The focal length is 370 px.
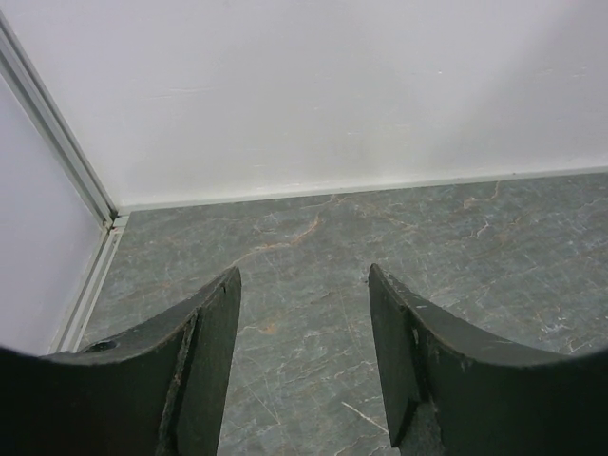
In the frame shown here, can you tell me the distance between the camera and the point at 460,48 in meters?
0.55

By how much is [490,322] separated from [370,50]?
41.6 cm

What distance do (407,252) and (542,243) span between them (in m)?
0.21

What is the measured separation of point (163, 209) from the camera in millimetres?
683

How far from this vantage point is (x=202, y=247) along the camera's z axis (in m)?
0.61

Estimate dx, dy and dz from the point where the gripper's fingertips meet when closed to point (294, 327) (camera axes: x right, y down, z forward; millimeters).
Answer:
(-18, 112, 349)

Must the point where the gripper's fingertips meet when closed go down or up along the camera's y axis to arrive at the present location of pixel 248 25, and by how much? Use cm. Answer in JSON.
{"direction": "up", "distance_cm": 30.0}

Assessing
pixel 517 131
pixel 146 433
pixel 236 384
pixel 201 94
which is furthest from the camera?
pixel 517 131

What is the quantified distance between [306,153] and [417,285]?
0.971 feet

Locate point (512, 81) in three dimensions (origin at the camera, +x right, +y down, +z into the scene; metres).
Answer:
(0.324, -0.237, 0.587)

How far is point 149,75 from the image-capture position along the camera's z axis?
0.55 metres

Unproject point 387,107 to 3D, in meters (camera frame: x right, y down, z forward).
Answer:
(0.127, -0.199, 0.607)

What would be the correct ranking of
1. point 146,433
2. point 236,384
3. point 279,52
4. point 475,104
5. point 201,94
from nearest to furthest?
point 146,433
point 236,384
point 279,52
point 201,94
point 475,104

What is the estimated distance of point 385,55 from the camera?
1.797 feet

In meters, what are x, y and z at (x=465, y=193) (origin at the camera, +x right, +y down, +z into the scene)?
(0.279, -0.065, 0.664)

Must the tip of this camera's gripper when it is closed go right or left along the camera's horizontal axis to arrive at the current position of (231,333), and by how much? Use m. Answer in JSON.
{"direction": "left", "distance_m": 0.026}

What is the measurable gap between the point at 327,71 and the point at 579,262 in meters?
0.47

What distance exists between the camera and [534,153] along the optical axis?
2.258 feet

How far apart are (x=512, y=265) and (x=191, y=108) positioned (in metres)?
0.55

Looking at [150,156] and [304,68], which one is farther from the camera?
[150,156]

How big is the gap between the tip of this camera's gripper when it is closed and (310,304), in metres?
0.38

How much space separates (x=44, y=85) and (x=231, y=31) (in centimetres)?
29.3

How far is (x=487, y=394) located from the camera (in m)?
0.05

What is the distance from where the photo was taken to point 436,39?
536 mm

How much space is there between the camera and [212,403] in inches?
4.12

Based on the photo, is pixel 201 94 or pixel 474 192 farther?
pixel 474 192

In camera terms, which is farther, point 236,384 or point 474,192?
point 474,192
